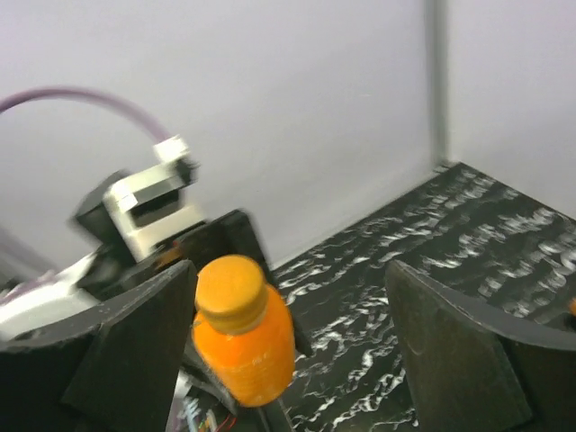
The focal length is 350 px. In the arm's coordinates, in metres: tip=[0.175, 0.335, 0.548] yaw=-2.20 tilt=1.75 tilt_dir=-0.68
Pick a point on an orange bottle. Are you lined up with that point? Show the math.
Orange bottle: at (243, 333)
Spot straight below the gripper: below the image
Offset right in the image ≈ -0.042 m
Offset up in the image ≈ 0.010 m
Image right, in the arm's axes = (cos(yaw), sin(yaw)) = (cos(-2.20), sin(-2.20)) = (-0.589, -0.808)
Image up, in the arm's axes = (-sin(yaw), cos(yaw)) = (0.808, -0.589)
Move = offset right · image right + offset up · image up = -0.042 · (-0.589, -0.808) + 0.010 · (0.808, -0.589) = (0.033, 0.028) m
Target = tip + move = (0.175, 0.335) + (0.033, 0.028) = (0.208, 0.363) m
Length of the move = √(0.033² + 0.028²) = 0.043 m
Lined up (within 0.02 m)? 0.043 ≥ 0.02, so no
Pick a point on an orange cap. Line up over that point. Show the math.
Orange cap: at (230, 290)
Spot straight below the gripper: below the image
Offset right in the image ≈ -0.040 m
Offset up in the image ≈ 0.019 m
Image right, in the arm's axes = (cos(yaw), sin(yaw)) = (cos(-2.20), sin(-2.20)) = (-0.589, -0.808)
Image up, in the arm's axes = (-sin(yaw), cos(yaw)) = (0.808, -0.589)
Move = offset right · image right + offset up · image up = -0.040 · (-0.589, -0.808) + 0.019 · (0.808, -0.589) = (0.039, 0.021) m
Target = tip + move = (0.175, 0.335) + (0.039, 0.021) = (0.214, 0.356) m
Length of the move = √(0.039² + 0.021²) = 0.044 m
Lined up to begin with (within 0.02 m)? 0.044 ≥ 0.02, so no
